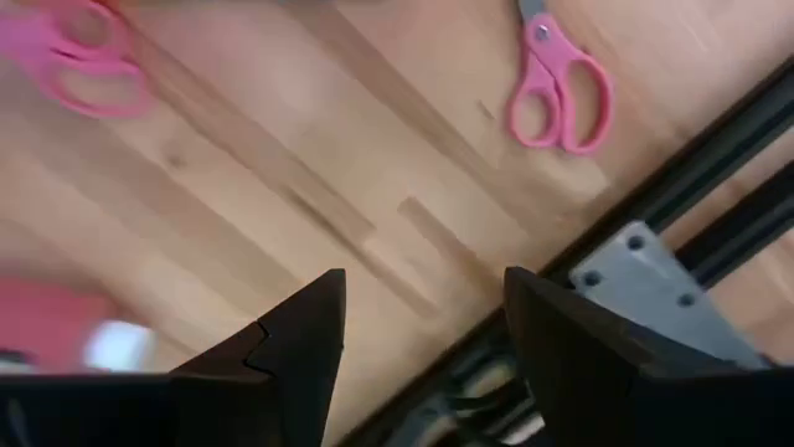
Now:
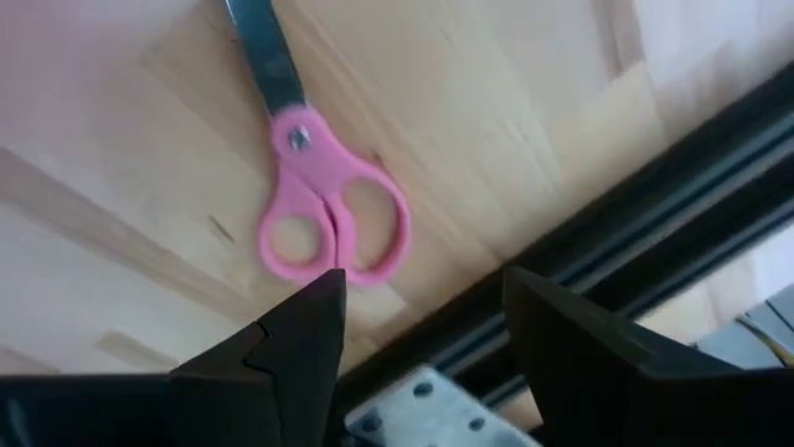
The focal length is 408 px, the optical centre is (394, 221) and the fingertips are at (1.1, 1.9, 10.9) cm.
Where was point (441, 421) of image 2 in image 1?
[654, 284]
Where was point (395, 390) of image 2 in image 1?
[612, 240]
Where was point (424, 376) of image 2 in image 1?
[636, 230]
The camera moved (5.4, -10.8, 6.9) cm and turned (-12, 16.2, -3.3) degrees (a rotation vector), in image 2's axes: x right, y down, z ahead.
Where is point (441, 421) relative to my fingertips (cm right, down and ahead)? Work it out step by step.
Match in image 1: (654, 284)
Lens distortion: small
Without the rotation = (654, 284) rotated by (12, -16.2, 3.3) degrees = (510, 205)
Parallax in y = 205 - 421 = -216 px
Pixels from centre = 205 - 221 = -16 px
Depth = (focal length * move down - pixels from centre * move ahead) / parallax = (408 * (-10.8) - (-16) * 6.9) / (-216) = (-4406.4 - (-110.4)) / (-216) = -4296 / (-216) = 19.9 cm
Right of the camera = (x - centre x) * depth / focal length = (441 - 394) * 19.9 / 408 = 2.3 cm
Down from the camera = (y - centre y) * depth / focal length = (421 - 221) * 19.9 / 408 = 9.8 cm
Offset = (right, down, depth) - fingertips = (2.3, 9.8, 19.9) - (1.1, 1.9, 10.9) = (1.2, 7.9, 9.0) cm
Would closing now pinch that exact spot? no
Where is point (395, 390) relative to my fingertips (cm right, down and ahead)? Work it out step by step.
Match in image 1: (612, 240)
Lens distortion: small
Without the rotation = (612, 240) rotated by (12, -16.2, 3.3) degrees = (482, 164)
Parallax in y = 164 - 390 = -226 px
Pixels from centre = 164 - 221 = -57 px
Depth = (focal length * move down - pixels from centre * move ahead) / parallax = (408 * (-10.8) - (-57) * 6.9) / (-226) = (-4406.4 - (-393.3)) / (-226) = -4013.1 / (-226) = 17.8 cm
Right of the camera = (x - centre x) * depth / focal length = (395 - 394) * 17.8 / 408 = 0.0 cm
Down from the camera = (y - centre y) * depth / focal length = (390 - 221) * 17.8 / 408 = 7.4 cm
Offset = (right, down, depth) - fingertips = (0.0, 7.4, 17.8) - (1.1, 1.9, 10.9) = (-1.1, 5.5, 6.9) cm
Would closing now pinch that exact spot? no
